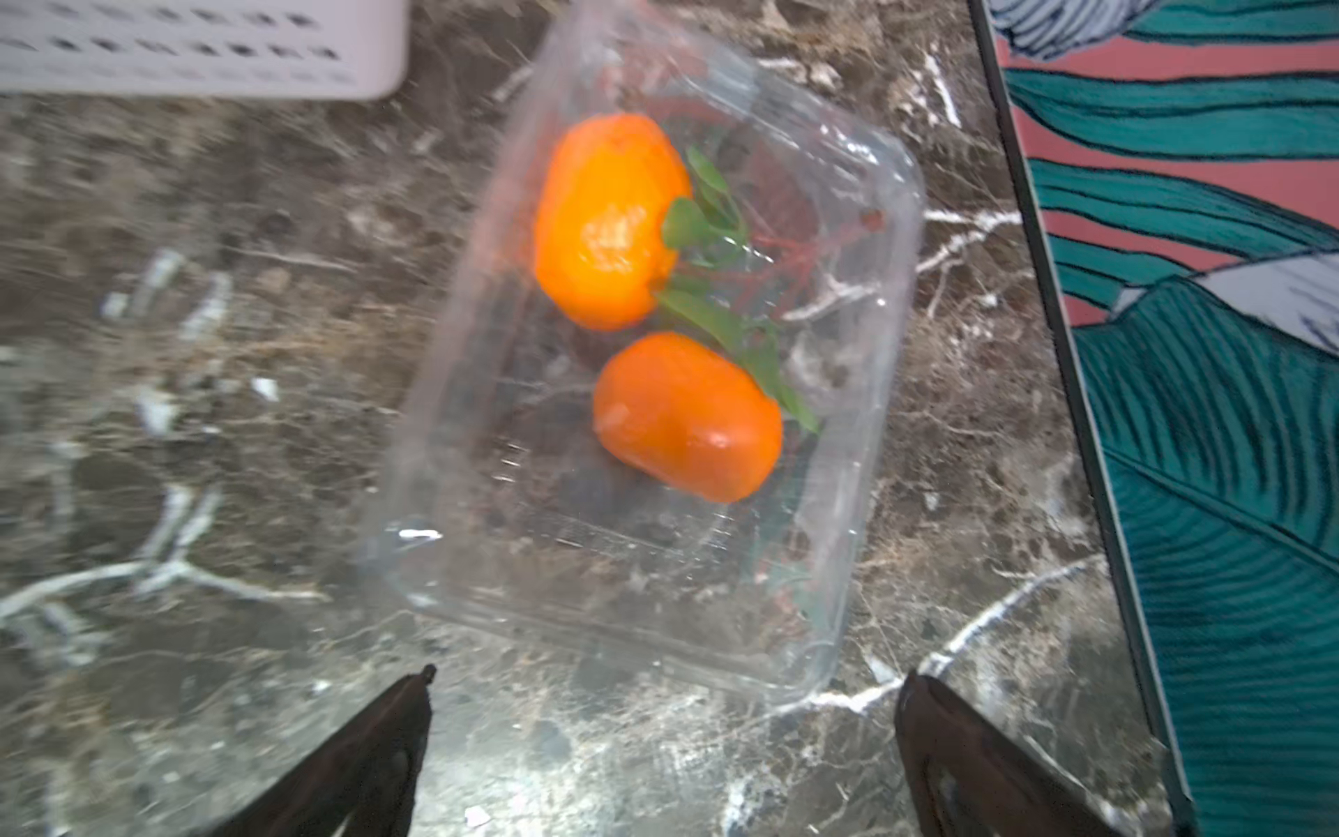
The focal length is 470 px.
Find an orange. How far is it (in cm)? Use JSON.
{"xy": [616, 178], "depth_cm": 14.9}
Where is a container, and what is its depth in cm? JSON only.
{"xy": [523, 536], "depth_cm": 18.1}
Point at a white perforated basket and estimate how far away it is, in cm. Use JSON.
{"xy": [160, 47], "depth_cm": 15.6}
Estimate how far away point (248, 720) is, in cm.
15.4
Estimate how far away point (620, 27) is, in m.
0.21
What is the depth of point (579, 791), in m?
0.18
